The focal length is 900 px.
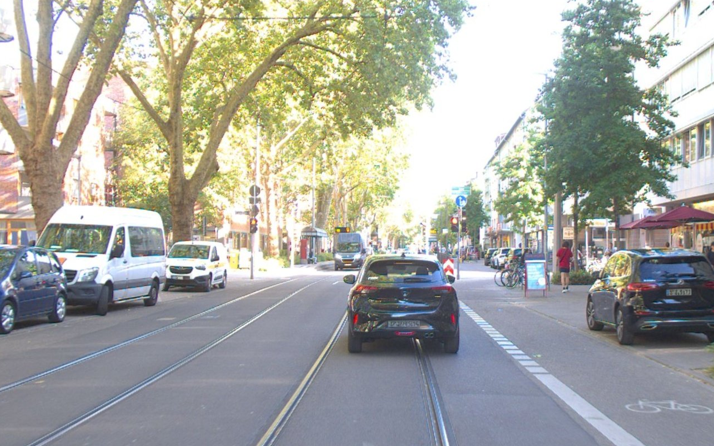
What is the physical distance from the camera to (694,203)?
1530 inches

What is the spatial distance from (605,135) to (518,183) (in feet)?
99.5

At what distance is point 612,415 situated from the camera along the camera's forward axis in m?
8.39

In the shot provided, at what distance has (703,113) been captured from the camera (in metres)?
33.6

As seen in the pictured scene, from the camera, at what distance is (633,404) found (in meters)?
8.97

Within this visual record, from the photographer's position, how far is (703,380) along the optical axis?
10.7m

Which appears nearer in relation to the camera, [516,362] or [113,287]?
[516,362]

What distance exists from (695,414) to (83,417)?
5839 millimetres

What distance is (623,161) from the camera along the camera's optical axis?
29.7 metres

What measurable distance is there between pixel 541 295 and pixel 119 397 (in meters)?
21.2

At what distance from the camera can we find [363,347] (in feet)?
43.0

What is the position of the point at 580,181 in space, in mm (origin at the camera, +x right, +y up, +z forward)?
(7926, 1408, 31293)

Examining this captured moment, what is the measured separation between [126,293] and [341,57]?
65.3ft

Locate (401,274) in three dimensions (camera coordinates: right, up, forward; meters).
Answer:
(0.64, -0.72, 12.97)

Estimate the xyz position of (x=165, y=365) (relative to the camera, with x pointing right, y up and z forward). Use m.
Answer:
(-2.55, -1.82, 12.25)

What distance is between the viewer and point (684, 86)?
120 ft

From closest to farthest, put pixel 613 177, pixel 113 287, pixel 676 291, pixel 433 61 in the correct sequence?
pixel 676 291
pixel 113 287
pixel 613 177
pixel 433 61

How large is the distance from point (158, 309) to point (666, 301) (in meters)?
14.3

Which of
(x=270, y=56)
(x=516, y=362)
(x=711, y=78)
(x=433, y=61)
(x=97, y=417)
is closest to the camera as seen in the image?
(x=97, y=417)

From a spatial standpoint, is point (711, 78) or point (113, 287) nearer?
point (113, 287)

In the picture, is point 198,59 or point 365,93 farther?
point 198,59

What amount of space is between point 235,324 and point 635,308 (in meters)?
8.36

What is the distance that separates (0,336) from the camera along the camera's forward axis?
675 inches
